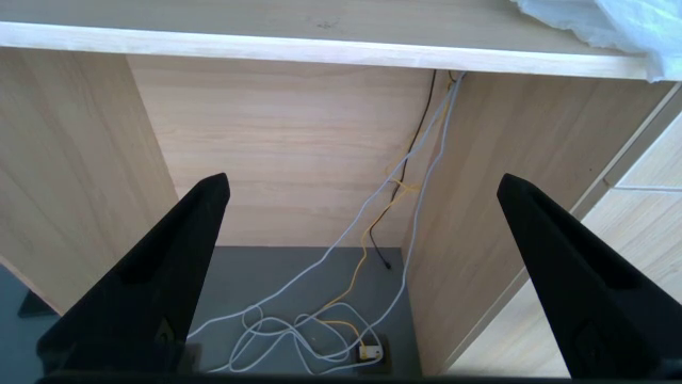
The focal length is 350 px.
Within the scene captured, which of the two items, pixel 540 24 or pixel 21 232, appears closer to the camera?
pixel 540 24

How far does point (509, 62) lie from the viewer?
27.3 centimetres

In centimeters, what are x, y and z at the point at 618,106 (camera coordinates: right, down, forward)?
(30.8, -10.5, 40.7)

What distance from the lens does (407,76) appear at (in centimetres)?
83.1

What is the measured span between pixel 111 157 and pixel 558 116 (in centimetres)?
79.5

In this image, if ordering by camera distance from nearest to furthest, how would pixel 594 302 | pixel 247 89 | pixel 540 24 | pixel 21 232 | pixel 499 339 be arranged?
pixel 594 302 < pixel 540 24 < pixel 21 232 < pixel 499 339 < pixel 247 89

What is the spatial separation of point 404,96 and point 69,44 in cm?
71.6

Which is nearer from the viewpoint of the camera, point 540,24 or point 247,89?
point 540,24

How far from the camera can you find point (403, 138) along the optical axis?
94.9 cm

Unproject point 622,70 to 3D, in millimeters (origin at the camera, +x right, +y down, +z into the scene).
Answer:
(226, -105, 294)

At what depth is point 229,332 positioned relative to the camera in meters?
1.073

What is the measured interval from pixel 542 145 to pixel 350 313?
2.583 feet

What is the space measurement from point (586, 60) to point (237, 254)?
114.5 cm

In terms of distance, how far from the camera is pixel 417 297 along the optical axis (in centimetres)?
110.6

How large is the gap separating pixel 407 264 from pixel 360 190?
1.013 feet

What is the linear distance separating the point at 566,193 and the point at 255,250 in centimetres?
99.6

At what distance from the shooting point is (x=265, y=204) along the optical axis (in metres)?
1.107

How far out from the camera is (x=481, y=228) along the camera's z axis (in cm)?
71.7

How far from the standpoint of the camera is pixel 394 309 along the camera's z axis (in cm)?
115.1

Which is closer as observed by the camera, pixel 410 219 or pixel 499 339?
pixel 499 339

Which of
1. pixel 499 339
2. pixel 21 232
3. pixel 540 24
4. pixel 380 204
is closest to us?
pixel 540 24

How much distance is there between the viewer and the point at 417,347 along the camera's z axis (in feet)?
3.568

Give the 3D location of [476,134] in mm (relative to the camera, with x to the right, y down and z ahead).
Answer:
(270, -132, 736)
